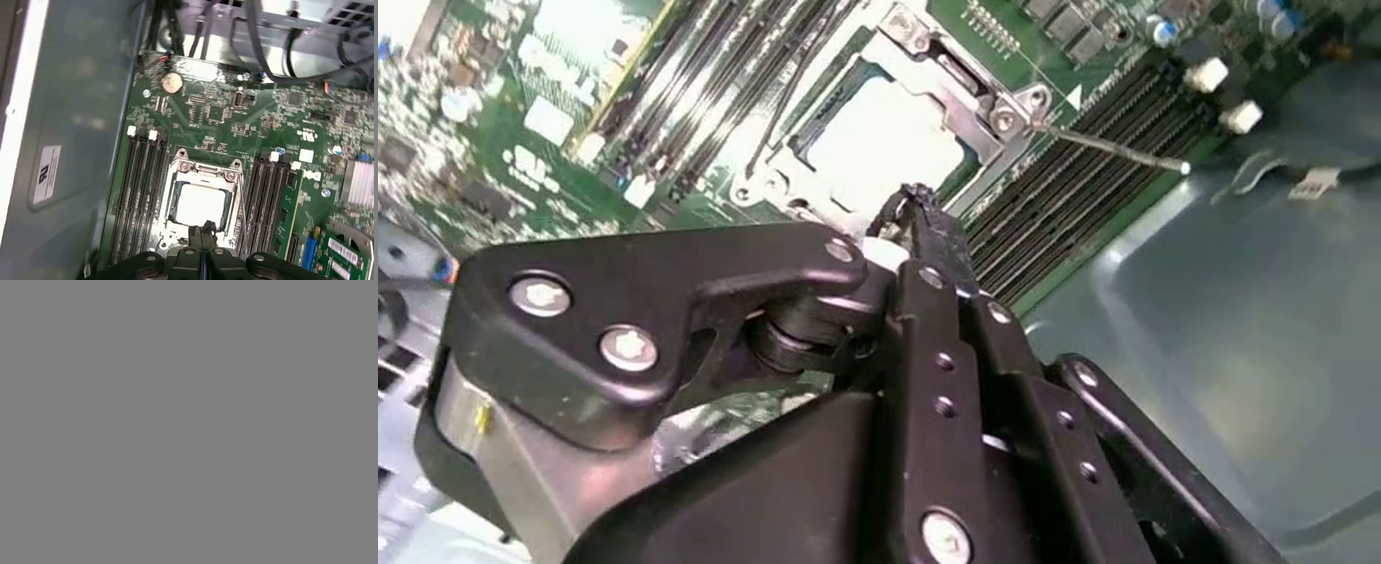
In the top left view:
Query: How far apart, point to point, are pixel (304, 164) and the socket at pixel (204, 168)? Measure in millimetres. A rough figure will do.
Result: Roughly 101 millimetres
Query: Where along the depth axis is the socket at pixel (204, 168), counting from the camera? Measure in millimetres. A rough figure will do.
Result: Roughly 228 millimetres
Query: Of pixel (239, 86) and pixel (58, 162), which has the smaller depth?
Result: Pixel (58, 162)
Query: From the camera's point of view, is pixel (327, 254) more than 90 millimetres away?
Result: Yes
